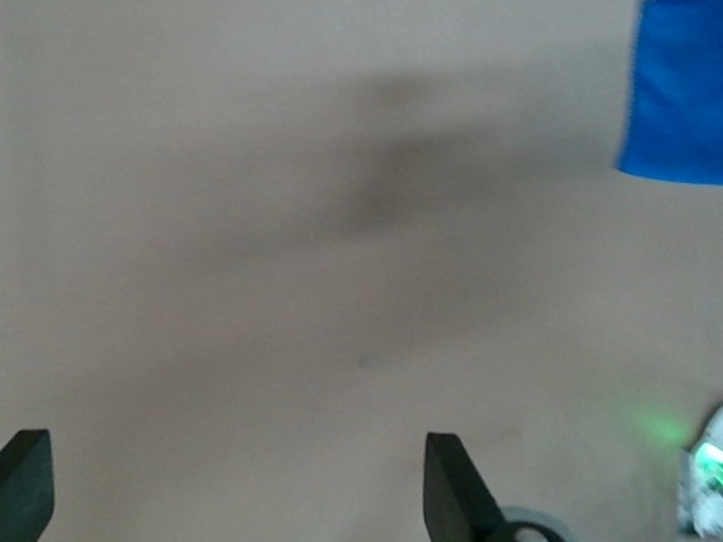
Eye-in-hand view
**How far must the end effector travel sideways and vertically to aim directly at the towel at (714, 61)?**
right 31.1 centimeters; up 15.6 centimeters

**Project the fingertip-to-towel vector onto the approach axis: how long is it?**
28.3 centimeters

